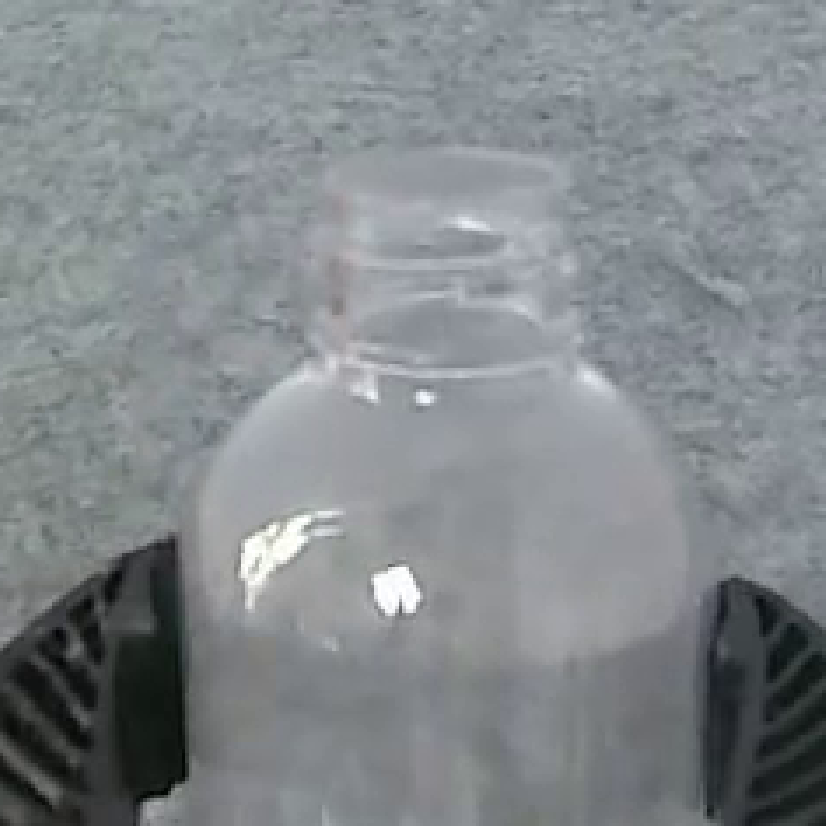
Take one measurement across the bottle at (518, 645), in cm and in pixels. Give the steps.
Physical span ≈ 4.2 cm
Endpoints: (191, 649), (702, 643)
Apparent span = √((702 − 191)² + (649 − 643)²) = 511 px
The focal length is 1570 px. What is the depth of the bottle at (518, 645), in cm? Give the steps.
Depth = focal length × physical span ÷ apparent span = 1570 × 4.2 ÷ 511 = 12.9 cm
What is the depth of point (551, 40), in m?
0.431
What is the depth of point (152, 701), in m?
0.123
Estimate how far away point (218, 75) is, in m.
0.425
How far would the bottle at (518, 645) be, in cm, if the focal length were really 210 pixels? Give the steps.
Depth = focal length × physical span ÷ apparent span = 210 × 4.2 ÷ 511 = 1.7 cm
